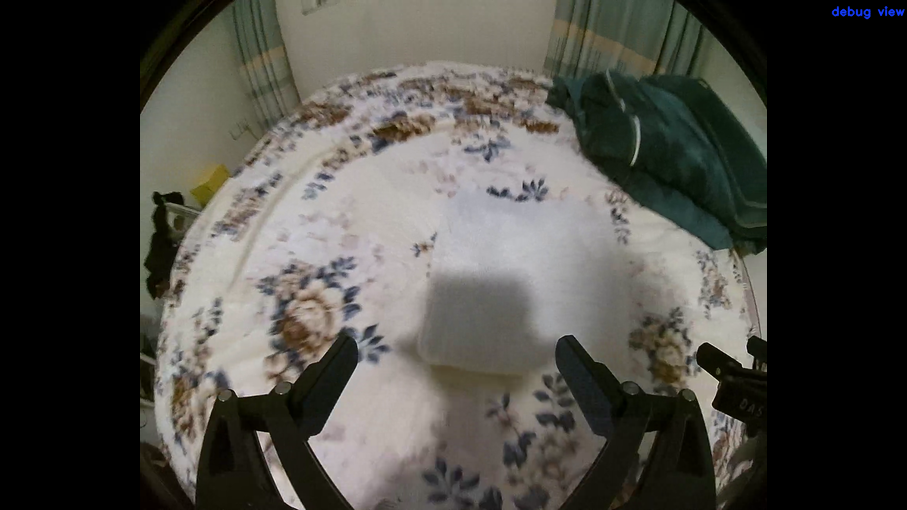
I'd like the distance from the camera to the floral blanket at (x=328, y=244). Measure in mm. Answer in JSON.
{"answer_mm": 327}
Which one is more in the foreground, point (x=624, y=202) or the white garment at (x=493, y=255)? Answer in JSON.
{"answer": "white garment at (x=493, y=255)"}
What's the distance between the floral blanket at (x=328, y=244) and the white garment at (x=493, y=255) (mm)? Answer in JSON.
{"answer_mm": 246}
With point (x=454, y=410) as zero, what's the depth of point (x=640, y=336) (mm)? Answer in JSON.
{"answer_mm": 45}
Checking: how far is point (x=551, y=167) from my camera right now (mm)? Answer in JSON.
{"answer_mm": 437}
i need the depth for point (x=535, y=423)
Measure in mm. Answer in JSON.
{"answer_mm": 233}
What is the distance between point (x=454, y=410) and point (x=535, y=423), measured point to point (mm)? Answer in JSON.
{"answer_mm": 100}
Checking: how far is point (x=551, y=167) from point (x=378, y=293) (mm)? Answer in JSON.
{"answer_mm": 403}
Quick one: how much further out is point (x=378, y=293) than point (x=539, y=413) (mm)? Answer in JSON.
{"answer_mm": 59}
